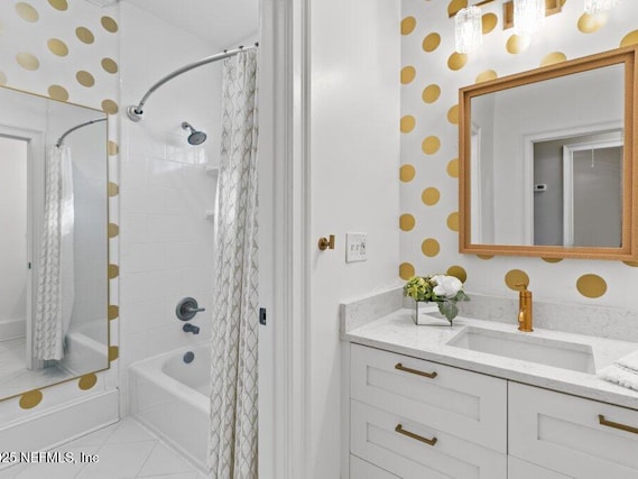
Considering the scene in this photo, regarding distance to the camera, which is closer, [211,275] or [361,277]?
[361,277]

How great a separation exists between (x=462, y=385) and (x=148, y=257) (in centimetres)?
201

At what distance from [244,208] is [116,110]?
1.37 metres

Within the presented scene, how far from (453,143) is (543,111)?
1.14 feet

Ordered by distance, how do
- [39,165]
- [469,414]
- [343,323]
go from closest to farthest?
[469,414], [343,323], [39,165]

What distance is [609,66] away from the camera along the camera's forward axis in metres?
1.18

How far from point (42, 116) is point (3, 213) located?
53 cm

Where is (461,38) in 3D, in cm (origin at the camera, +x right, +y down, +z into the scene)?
(59, -82, 140)

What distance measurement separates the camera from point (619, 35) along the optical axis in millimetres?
1162

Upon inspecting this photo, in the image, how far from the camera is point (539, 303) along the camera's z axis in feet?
4.30

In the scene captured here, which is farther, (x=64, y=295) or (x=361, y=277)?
(x=64, y=295)

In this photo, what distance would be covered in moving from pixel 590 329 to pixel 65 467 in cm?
239

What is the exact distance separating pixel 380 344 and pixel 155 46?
2.36m

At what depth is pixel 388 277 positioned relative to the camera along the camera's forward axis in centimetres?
161

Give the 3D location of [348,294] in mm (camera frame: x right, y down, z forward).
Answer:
(115, 214, 1337)

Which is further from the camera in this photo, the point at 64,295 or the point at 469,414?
the point at 64,295

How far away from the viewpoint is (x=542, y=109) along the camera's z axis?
1.31 metres

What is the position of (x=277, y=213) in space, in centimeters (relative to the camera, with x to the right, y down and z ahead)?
(-13, -8, 112)

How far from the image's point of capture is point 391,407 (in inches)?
46.4

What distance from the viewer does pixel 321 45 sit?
1.20m

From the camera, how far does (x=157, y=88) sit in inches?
83.3

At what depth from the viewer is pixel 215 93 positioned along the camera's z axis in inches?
105

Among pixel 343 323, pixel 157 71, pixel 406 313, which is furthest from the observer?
pixel 157 71
